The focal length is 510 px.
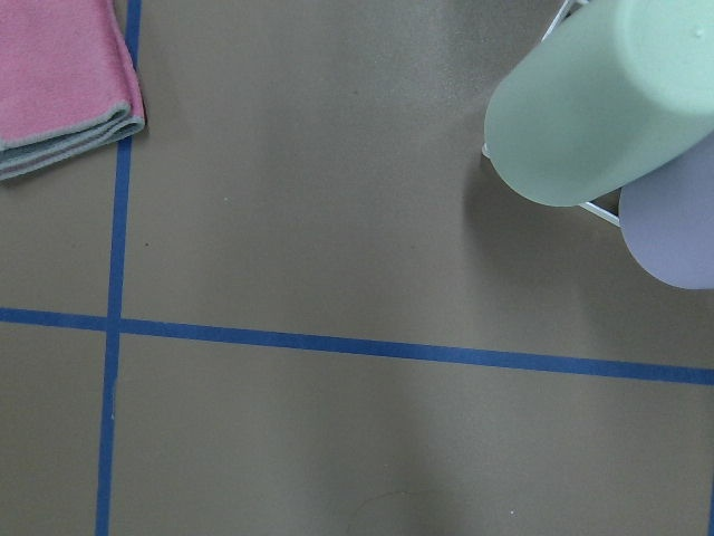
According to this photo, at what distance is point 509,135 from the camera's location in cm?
23.8

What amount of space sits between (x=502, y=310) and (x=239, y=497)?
21.6 centimetres

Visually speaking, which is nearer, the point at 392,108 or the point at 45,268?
the point at 392,108

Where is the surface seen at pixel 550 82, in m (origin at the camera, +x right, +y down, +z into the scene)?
(0.074, -0.071, 0.198)

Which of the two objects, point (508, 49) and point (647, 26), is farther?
point (508, 49)

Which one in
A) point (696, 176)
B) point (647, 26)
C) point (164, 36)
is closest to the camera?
point (647, 26)

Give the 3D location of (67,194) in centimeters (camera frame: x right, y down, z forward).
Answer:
(-20.1, -4.9, 35.6)

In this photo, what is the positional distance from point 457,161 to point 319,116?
0.309 ft

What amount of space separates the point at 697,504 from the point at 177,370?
13.54 inches

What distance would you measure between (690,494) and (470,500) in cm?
13.5

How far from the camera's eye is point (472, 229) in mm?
328

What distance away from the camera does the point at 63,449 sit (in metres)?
0.361

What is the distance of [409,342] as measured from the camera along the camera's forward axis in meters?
0.334

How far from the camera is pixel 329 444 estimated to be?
0.341 meters

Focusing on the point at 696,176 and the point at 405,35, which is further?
the point at 405,35

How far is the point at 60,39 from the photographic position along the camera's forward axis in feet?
1.117

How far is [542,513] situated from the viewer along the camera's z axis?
1.074 ft

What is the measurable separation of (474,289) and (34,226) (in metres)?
0.306

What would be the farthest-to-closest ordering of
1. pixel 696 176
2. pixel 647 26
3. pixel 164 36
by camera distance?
pixel 164 36 → pixel 696 176 → pixel 647 26

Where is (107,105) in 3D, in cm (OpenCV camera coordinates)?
(-16.2, -10.4, 33.4)

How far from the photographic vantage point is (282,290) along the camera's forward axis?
342 mm

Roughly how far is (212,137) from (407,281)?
0.162 meters

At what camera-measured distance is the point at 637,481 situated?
32.1 cm
